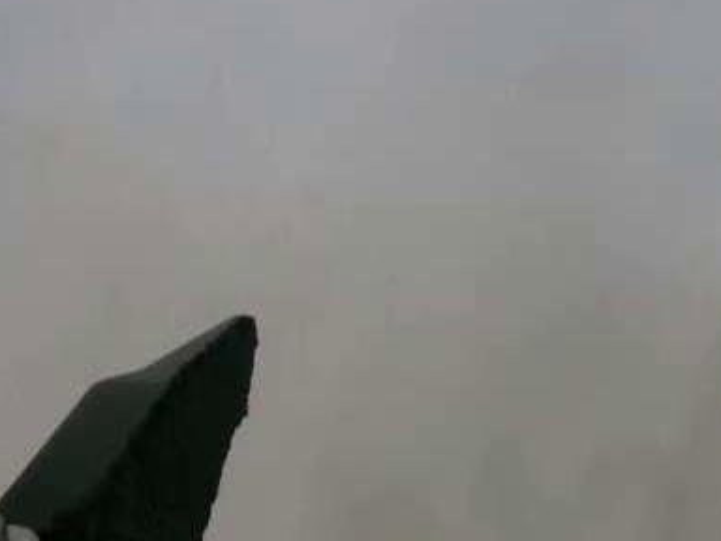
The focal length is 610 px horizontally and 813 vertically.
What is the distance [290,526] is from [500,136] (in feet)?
0.843

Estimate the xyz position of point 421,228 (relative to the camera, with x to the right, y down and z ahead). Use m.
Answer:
(0.041, -0.020, 0.405)

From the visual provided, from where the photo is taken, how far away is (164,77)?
407 millimetres

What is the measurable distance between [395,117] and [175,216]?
0.497ft

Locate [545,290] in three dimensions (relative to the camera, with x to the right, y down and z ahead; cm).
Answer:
(12.6, 1.0, 40.3)

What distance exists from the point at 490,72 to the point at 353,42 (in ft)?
0.283

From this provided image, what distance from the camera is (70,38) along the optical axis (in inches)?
16.09

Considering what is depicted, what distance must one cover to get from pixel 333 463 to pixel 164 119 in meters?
0.204

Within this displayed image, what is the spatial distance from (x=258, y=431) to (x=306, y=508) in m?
0.056

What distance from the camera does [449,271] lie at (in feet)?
1.336

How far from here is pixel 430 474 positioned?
43.2cm

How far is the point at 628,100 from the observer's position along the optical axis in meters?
0.378

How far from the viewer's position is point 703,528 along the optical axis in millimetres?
416

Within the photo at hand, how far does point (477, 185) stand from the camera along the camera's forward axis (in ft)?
1.301

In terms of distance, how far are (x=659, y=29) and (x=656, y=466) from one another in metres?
0.226

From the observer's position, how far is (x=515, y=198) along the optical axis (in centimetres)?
39.5

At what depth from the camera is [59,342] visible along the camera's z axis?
1.454 ft

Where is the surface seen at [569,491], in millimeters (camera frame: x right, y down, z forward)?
(153, 121, 424)
